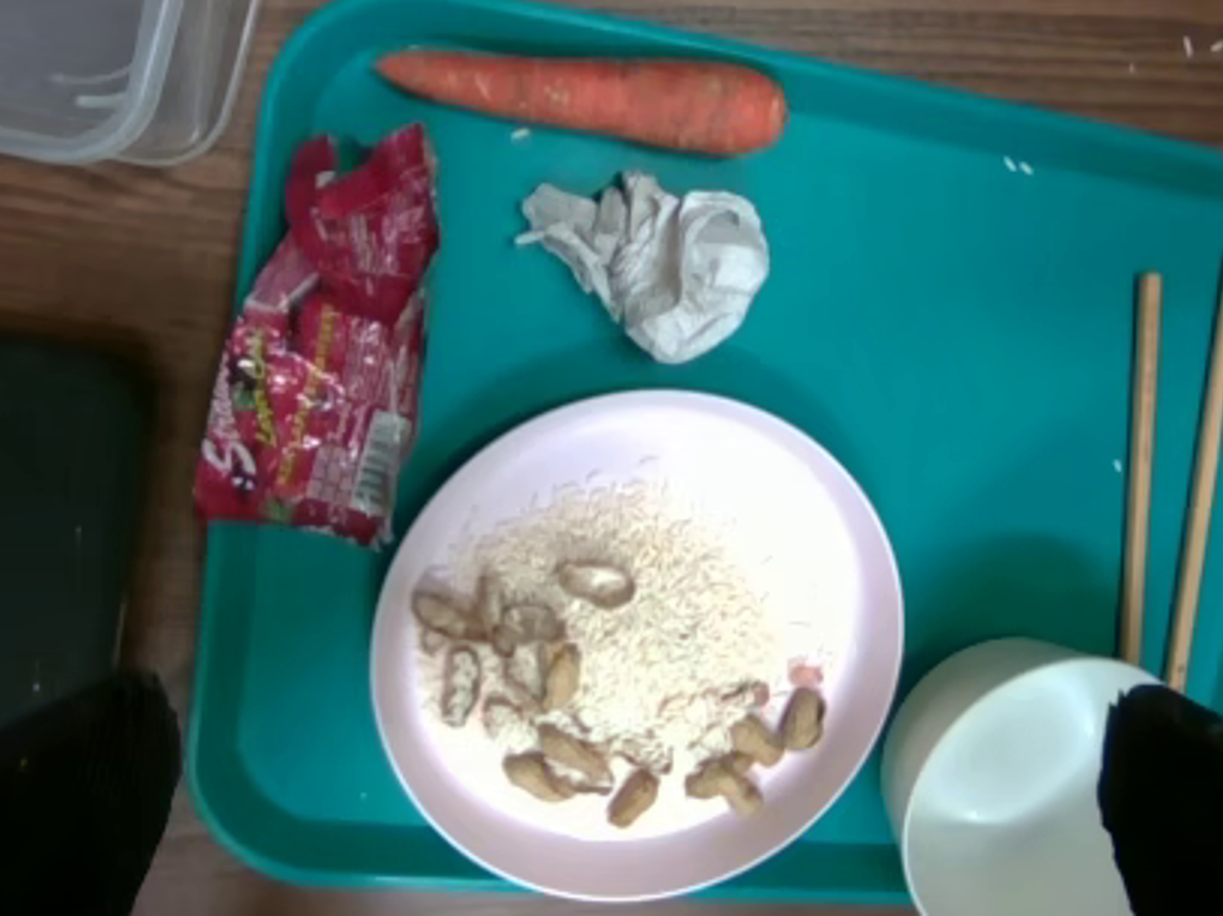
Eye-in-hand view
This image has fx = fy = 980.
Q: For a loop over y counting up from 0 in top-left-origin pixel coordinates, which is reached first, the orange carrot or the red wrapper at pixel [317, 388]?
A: the orange carrot
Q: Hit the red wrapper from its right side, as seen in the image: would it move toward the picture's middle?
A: no
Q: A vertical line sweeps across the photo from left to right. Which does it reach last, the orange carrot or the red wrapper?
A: the orange carrot
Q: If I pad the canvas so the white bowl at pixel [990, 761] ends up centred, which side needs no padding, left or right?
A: left
